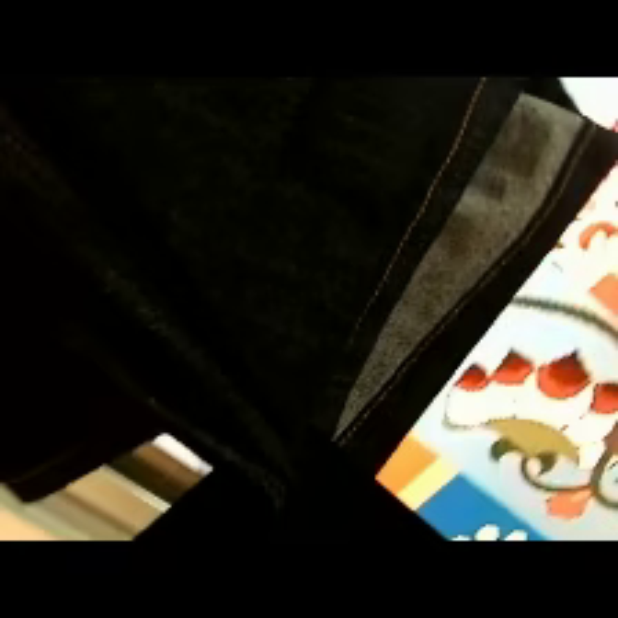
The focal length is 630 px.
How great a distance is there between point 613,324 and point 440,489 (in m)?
0.144

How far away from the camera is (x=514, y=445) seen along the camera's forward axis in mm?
393

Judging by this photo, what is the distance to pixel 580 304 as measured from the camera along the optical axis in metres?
0.350

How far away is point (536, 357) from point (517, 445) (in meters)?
0.062

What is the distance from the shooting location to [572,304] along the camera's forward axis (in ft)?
1.147

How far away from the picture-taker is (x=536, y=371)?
369 millimetres

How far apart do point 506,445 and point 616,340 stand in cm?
8.8

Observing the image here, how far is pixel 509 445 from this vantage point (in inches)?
15.49

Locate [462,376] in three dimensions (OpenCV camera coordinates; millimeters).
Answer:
(113, 19, 368)

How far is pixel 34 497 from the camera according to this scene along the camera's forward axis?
0.401 metres

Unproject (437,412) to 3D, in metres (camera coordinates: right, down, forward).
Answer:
(0.102, 0.042, 0.381)

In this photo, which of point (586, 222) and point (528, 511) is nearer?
point (586, 222)

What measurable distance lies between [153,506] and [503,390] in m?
0.229

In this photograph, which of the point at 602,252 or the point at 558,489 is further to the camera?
the point at 558,489

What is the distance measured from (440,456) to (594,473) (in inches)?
3.97

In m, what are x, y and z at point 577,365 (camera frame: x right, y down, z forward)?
(0.179, 0.013, 0.368)

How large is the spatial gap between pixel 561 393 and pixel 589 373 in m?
0.019

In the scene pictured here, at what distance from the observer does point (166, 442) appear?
38.6cm

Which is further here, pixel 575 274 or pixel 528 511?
pixel 528 511

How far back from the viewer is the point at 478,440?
391 millimetres

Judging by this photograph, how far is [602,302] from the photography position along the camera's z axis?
349 mm
